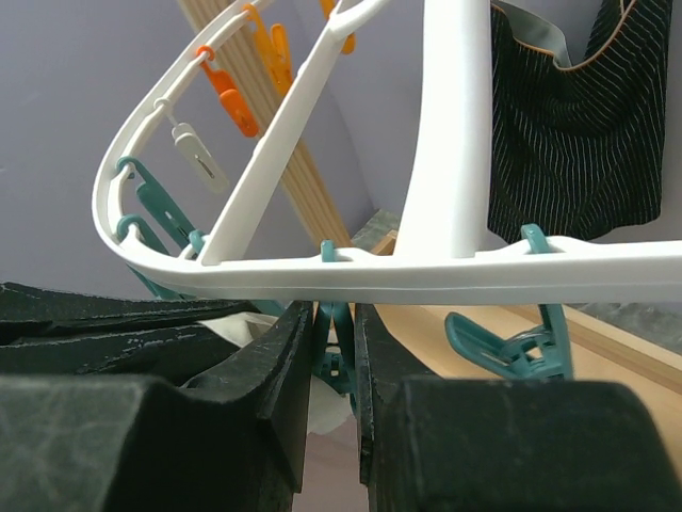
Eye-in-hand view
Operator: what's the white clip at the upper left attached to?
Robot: it's hanging from the curved white frame.
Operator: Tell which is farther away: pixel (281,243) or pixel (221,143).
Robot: pixel (281,243)
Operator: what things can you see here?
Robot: white plastic hanging frame, colored clips, dark cloth, black gripper, wood pieces
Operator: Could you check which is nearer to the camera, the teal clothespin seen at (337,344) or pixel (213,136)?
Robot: the teal clothespin seen at (337,344)
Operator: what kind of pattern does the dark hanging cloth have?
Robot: it has thin light stripes running down it.
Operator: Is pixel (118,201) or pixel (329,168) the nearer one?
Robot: pixel (118,201)
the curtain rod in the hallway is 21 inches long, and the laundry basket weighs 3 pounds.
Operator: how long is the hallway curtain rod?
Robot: the hallway curtain rod is 21 inches long.
